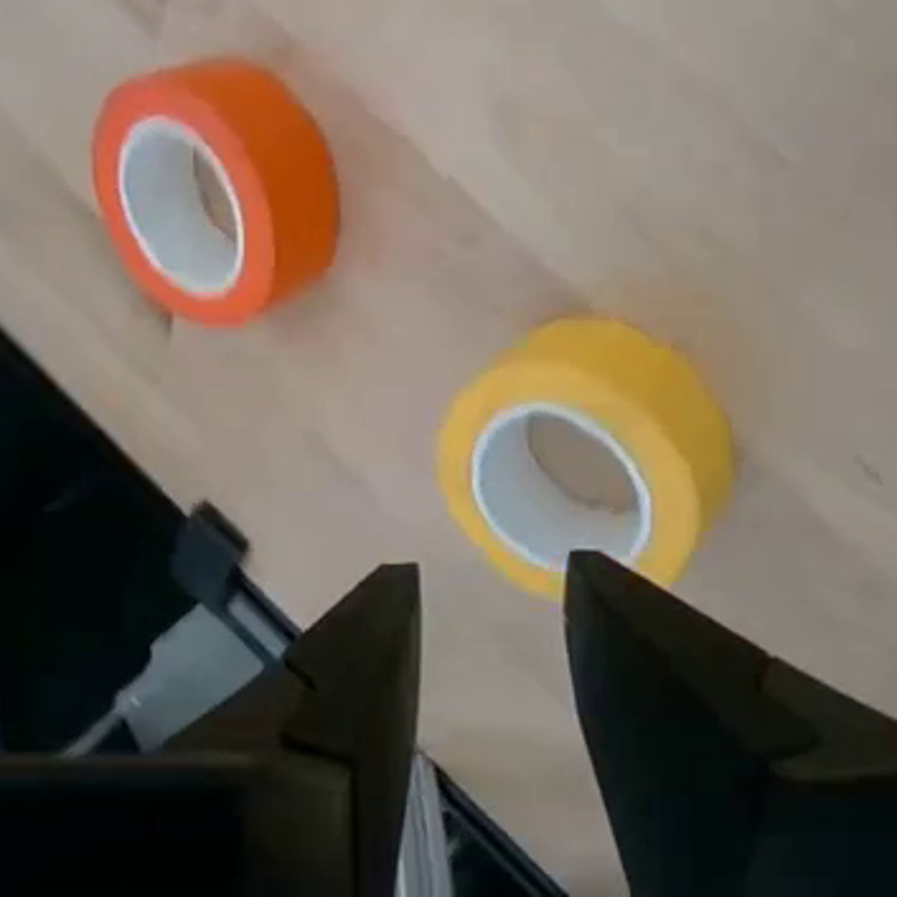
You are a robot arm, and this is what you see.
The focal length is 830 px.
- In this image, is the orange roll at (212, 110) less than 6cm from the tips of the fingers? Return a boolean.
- false
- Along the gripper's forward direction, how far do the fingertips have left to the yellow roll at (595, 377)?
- approximately 5.9cm
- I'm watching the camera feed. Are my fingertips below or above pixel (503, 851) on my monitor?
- above
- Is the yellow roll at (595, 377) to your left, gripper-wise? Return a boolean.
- false
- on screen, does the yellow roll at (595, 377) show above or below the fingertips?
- above
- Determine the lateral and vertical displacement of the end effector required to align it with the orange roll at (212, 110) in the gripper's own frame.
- left: 5.5cm and up: 6.1cm
